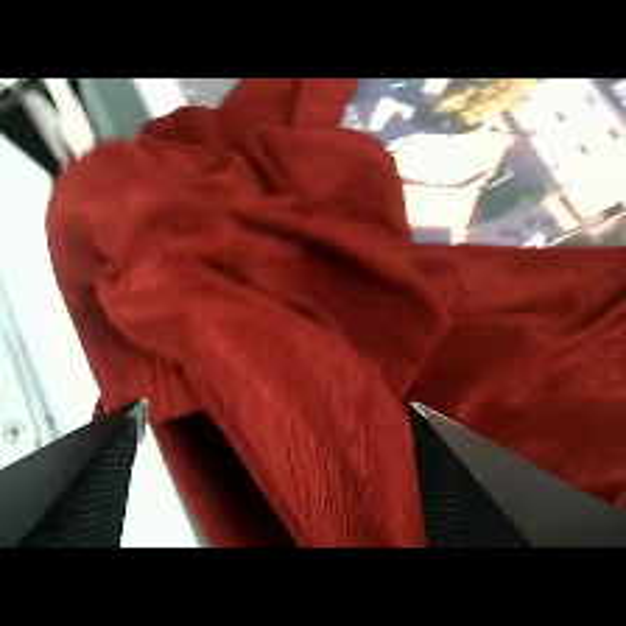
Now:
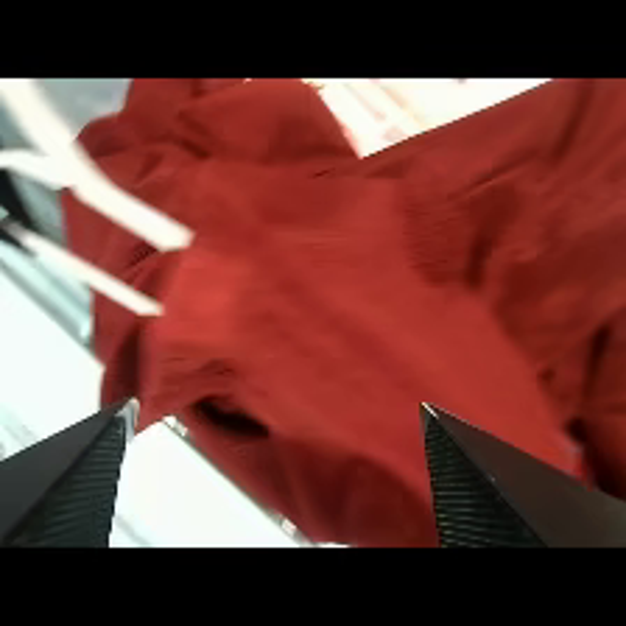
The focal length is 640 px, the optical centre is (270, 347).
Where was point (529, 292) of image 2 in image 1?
[506, 434]
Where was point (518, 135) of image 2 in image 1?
[561, 282]
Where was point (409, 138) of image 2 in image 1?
[458, 242]
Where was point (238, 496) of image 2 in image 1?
[165, 500]
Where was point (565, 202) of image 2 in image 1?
[577, 365]
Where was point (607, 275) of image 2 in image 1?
[586, 452]
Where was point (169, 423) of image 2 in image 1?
hidden
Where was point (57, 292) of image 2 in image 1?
hidden
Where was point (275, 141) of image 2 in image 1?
[336, 193]
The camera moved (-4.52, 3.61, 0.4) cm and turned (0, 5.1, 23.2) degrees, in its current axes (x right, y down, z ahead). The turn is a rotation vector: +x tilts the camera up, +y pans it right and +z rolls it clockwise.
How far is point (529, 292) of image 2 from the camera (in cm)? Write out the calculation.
In image 1: (506, 434)
Lens distortion: small
With the camera's turn undone = (506, 434) rotated by (0, -5.1, -23.2) degrees = (459, 346)
Disparity in x = 459 − 529 = -70 px
Pixels from centre = 459 − 270 = 189 px
Depth = (focal length × move right − pixels from centre × move ahead) ÷ disparity = (640 × (-4.52) − 189 × 0.4) ÷ (-70) = (-2892.8 − 75.6) ÷ (-70) = -2968.4 ÷ (-70) = 42.4 cm
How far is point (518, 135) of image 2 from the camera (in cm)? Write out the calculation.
In image 1: (561, 282)
Lens distortion: small
With the camera's turn undone = (561, 282) rotated by (0, -5.1, -23.2) degrees = (449, 189)
Disparity in x = 449 − 518 = -69 px
Pixels from centre = 449 − 270 = 179 px
Depth = (focal length × move right − pixels from centre × move ahead) ÷ disparity = (640 × (-4.52) − 179 × 0.4) ÷ (-69) = (-2892.8 − 71.6) ÷ (-69) = -2964.4 ÷ (-69) = 43.0 cm
